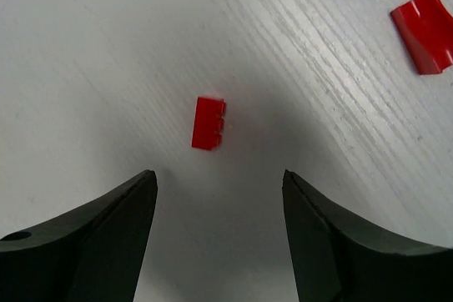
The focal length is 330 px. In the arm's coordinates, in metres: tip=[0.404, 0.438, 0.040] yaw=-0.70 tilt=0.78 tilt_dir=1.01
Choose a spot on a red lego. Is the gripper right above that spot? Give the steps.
Red lego: at (205, 135)
Going straight down, the gripper lands at: (225, 170)
Offset right in the picture ≈ -0.007 m
Offset up in the picture ≈ 0.019 m
Picture right, in the arm's axes = (cos(yaw), sin(yaw)) = (cos(-0.70), sin(-0.70)) = (0.765, -0.644)
Picture up, in the arm's axes = (-sin(yaw), cos(yaw)) = (0.644, 0.765)
Move = offset right × picture right + offset up × picture up = -0.007 × (0.765, -0.644) + 0.019 × (0.644, 0.765) = (0.007, 0.019) m
Goal = tip + move = (0.404, 0.438) + (0.007, 0.019) = (0.411, 0.457) m
Distance to move = √(0.007² + 0.019²) = 0.02025 m
Lined up (within 0.02 m)? 0.02025 ≥ 0.02, so no
